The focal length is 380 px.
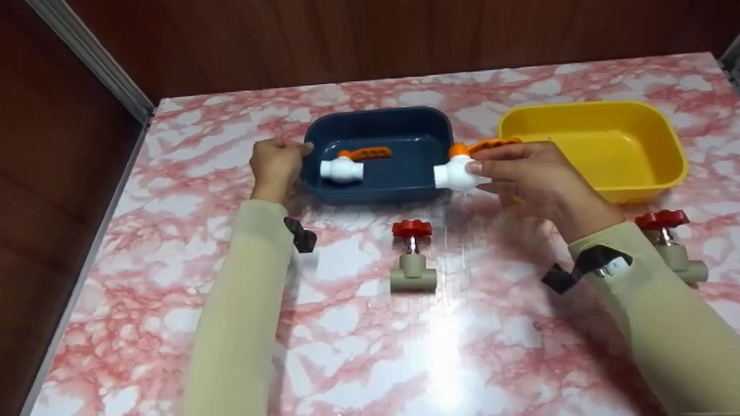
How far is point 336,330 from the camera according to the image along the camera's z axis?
0.545 meters

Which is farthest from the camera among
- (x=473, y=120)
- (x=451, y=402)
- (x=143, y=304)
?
(x=473, y=120)

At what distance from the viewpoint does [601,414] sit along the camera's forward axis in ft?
1.506

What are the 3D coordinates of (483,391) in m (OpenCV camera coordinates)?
(0.141, 0.228, 0.485)

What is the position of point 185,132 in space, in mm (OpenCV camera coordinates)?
(-380, -155, 781)

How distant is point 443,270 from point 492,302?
80 millimetres

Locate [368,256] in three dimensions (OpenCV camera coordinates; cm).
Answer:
(-0.2, 7.4, 59.3)

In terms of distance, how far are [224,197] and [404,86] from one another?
0.408 meters

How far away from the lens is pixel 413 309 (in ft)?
1.785

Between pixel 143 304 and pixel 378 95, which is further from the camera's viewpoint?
pixel 378 95

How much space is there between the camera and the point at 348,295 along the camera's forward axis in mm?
568

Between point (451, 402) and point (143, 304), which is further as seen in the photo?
point (143, 304)

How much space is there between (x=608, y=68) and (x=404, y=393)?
2.226 feet

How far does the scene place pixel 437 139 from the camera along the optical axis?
2.183 ft

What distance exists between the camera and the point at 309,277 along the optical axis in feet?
1.930

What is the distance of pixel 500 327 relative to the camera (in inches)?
20.41

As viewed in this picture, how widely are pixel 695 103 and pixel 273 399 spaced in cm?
81.7

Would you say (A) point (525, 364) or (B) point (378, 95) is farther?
(B) point (378, 95)

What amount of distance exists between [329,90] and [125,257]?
19.05 inches

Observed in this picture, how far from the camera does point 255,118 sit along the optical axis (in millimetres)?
774

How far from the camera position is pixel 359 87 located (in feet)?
2.553

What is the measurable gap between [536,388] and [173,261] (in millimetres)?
568

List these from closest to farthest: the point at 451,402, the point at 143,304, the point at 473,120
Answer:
the point at 451,402 < the point at 143,304 < the point at 473,120
